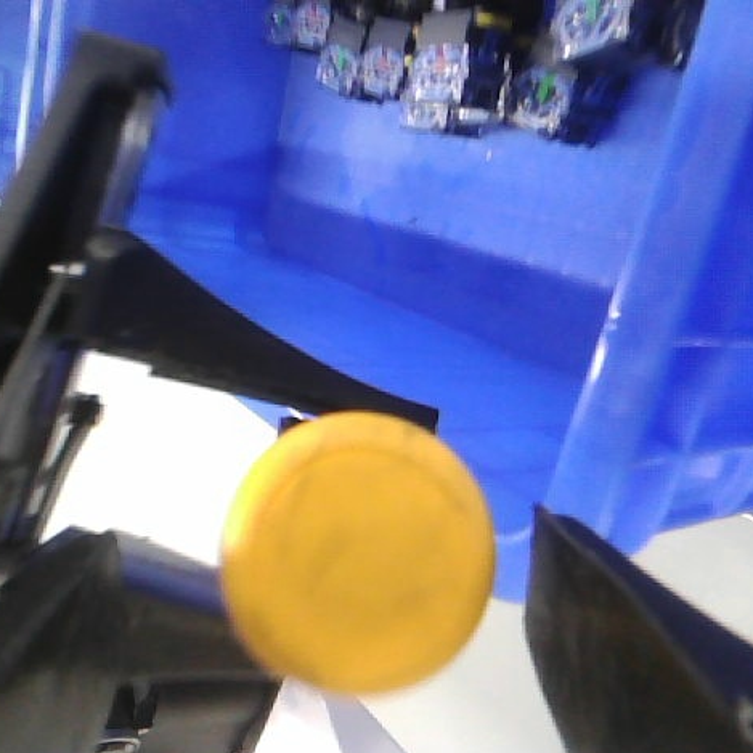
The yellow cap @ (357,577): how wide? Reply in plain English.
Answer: I'd estimate 3.7 cm.
